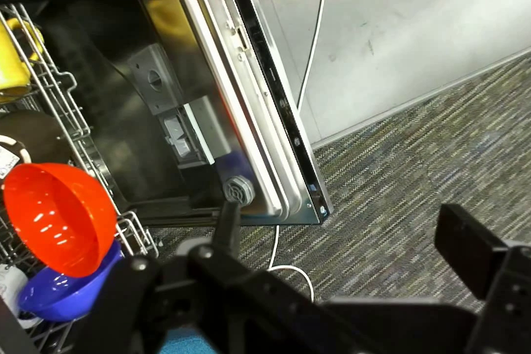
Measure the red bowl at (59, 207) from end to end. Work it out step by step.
Real size ≈ 13.6 cm
Endpoints: (6, 176), (108, 248)
Size in pixels = √((108 - 6)² + (248 - 176)²) = 125 px
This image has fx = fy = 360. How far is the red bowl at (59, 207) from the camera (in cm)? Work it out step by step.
Distance from the camera = focal length · real size / size in pixels = 360 · 13.6 / 125 = 39.2 cm
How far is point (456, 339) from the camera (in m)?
0.082
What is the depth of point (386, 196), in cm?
142.8
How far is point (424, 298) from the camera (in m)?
1.588
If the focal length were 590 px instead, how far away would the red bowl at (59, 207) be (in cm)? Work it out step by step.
Distance from the camera = focal length · real size / size in pixels = 590 · 13.6 / 125 = 64.2 cm
